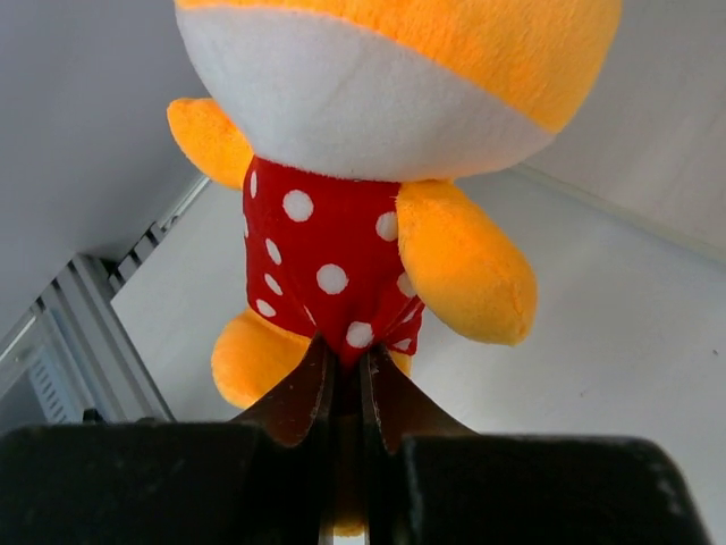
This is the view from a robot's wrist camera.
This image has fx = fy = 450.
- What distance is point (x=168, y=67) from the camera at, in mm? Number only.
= 408
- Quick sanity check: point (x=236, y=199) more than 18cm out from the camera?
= Yes.
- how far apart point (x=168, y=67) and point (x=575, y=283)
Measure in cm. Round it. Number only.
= 39
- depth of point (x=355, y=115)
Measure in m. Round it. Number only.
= 0.08
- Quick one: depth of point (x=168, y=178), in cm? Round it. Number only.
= 49
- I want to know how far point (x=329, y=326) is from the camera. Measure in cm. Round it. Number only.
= 11
